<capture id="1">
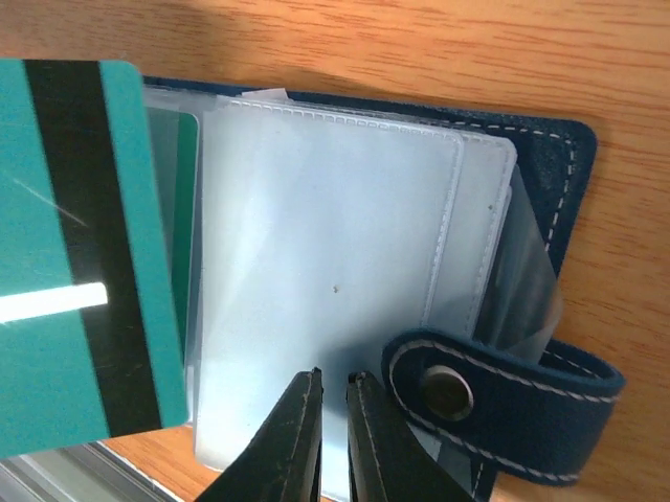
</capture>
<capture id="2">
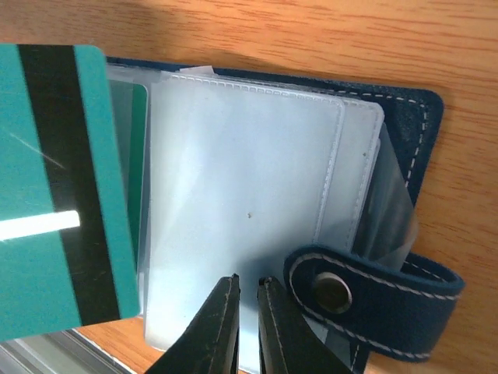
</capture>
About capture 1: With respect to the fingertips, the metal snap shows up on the right side of the frame.
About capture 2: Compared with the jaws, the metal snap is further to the right in the image.
